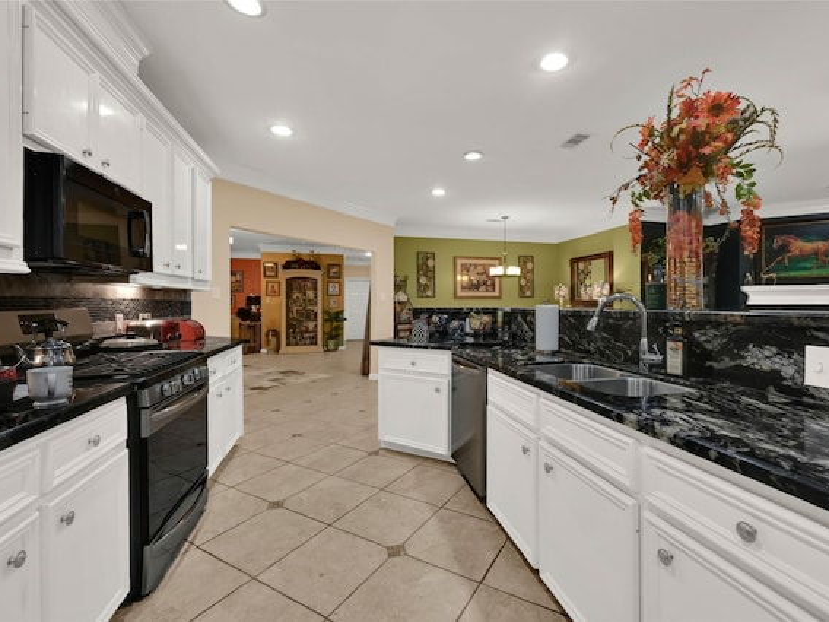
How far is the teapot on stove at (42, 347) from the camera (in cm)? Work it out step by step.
Endpoints: (13, 346), (72, 346)
Actual span: about 22.3 cm
Apparent span = 72 - 13 = 59 px
Focal length: about 390 px
Distance from the camera = focal length * actual span / apparent span = 390 * 22.3 / 59 = 147.4 cm
